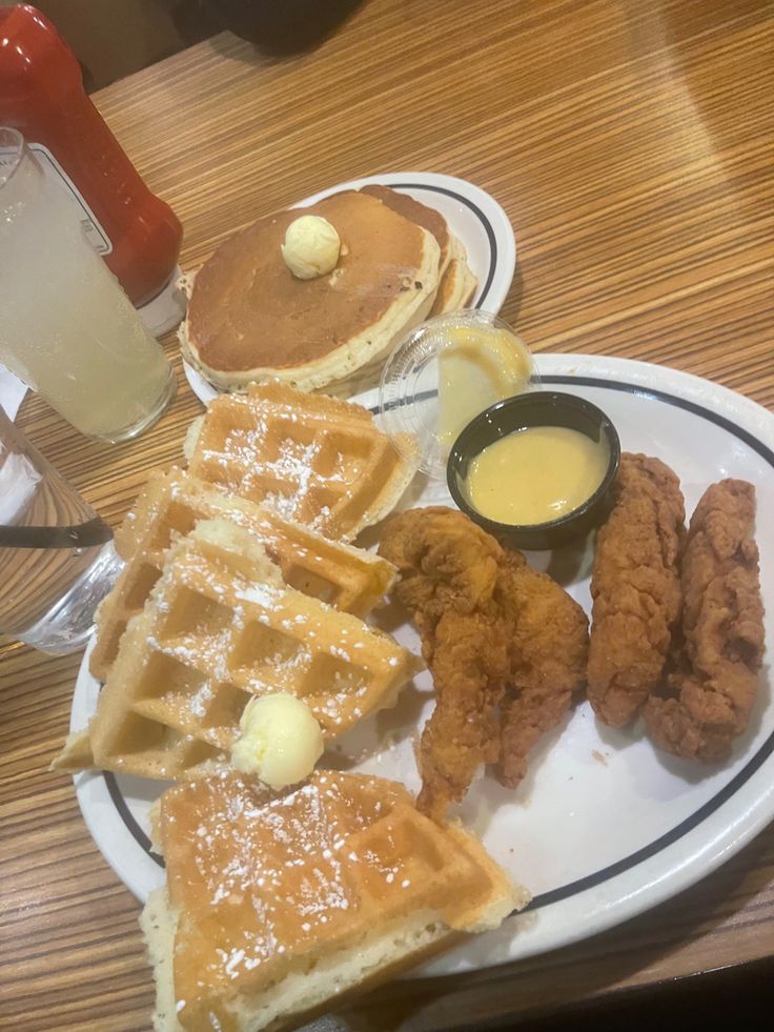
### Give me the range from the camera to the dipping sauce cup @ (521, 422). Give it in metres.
0.511 metres

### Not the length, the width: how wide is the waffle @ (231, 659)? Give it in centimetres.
10.4 centimetres

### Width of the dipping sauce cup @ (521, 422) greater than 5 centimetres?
yes

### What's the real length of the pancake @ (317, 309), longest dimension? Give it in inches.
4.9 inches

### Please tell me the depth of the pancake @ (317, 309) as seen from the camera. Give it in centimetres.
58.8 centimetres

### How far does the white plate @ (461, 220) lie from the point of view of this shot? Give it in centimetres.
61.9 centimetres

